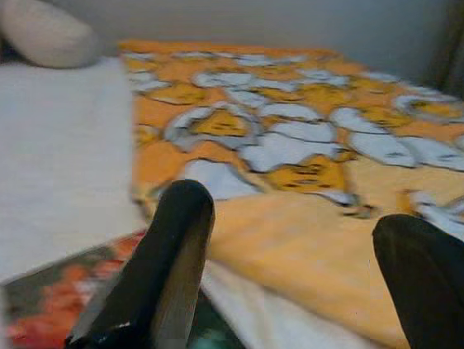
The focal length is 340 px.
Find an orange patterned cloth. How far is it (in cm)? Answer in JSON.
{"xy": [309, 144], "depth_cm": 56.4}
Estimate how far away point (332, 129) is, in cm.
62.9
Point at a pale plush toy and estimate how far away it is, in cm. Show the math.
Pixel: (54, 40)
Edges: (32, 61), (60, 10)
Size in pixels = sqrt((60 - 32)^2 + (61 - 10)^2) = 58 px
Physical size: about 15.0 cm
Distance = focal length * physical size / size in pixels = 340 * 15.0 / 58 = 87.9 cm
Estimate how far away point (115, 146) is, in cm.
51.2
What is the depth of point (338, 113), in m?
0.711
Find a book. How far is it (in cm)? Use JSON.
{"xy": [46, 300], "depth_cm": 27.0}
